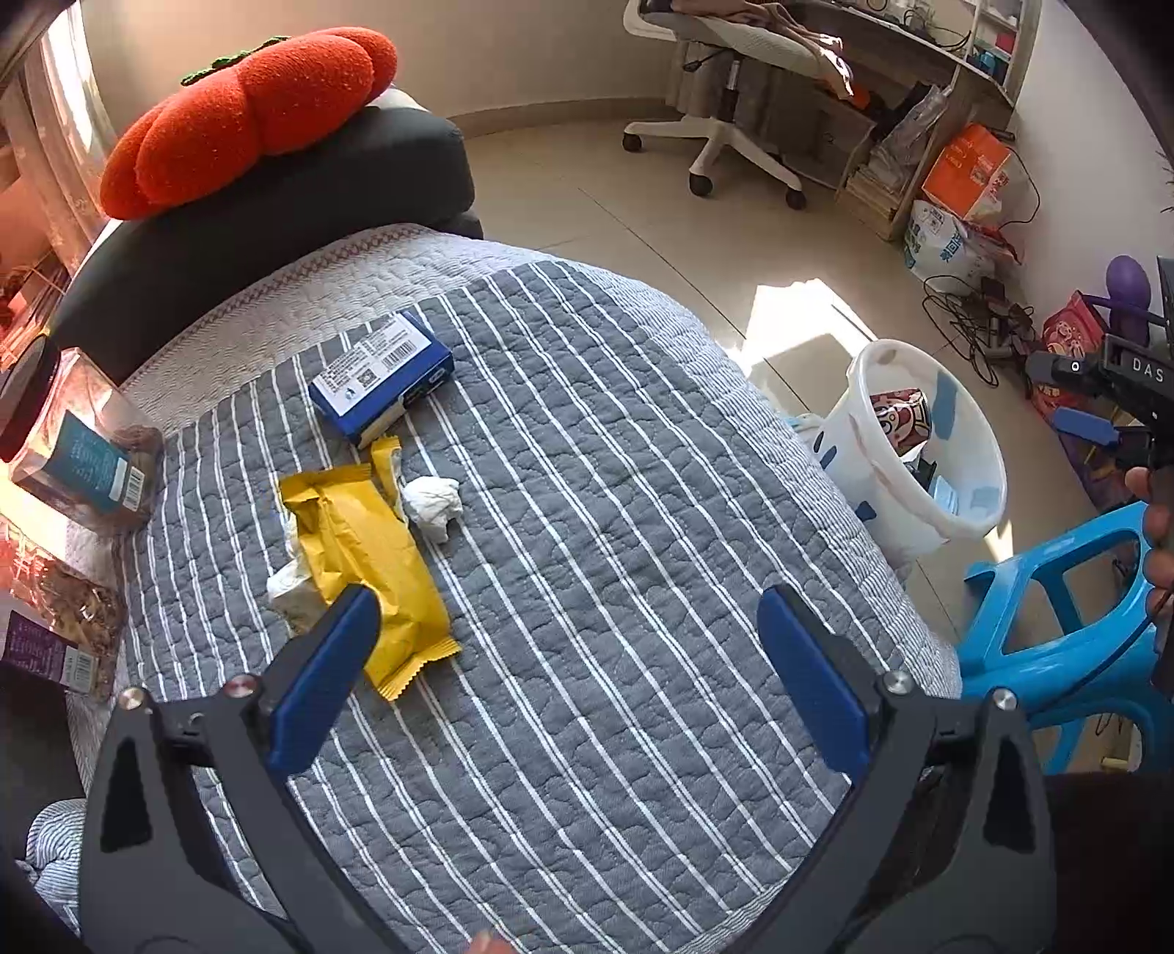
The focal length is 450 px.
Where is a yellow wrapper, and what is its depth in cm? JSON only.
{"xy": [366, 551], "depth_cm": 20.9}
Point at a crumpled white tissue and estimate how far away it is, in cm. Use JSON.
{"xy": [434, 503], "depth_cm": 24.5}
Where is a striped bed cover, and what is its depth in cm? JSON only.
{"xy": [624, 478], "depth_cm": 27.9}
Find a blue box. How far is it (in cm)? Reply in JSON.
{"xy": [382, 386], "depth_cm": 27.7}
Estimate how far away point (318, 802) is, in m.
0.170
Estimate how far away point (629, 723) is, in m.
0.207
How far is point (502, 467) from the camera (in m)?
0.280
